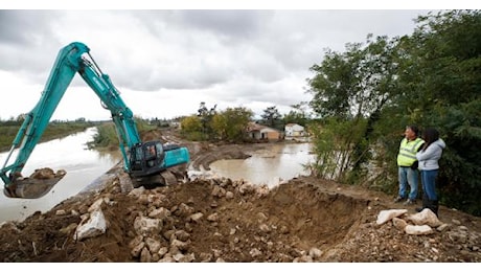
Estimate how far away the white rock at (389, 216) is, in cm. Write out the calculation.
Endpoints: (376, 223), (406, 209)
Real span ≈ 41.5 cm
Apparent span = sqrt((406 - 376)^2 + (223 - 209)^2) = 33 px
Focal length ≈ 260 px
Depth = focal length * real span / apparent span = 260 * 41.5 / 33 = 327.0 cm
